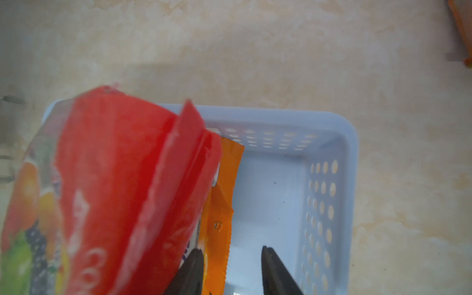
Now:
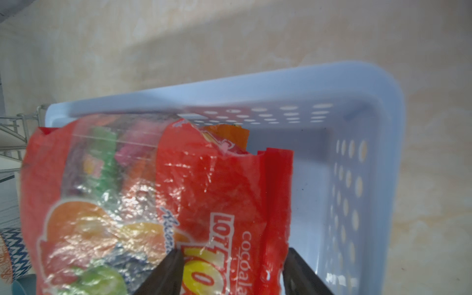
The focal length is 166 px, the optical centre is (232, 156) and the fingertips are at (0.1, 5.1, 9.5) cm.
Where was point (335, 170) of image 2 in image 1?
[309, 185]
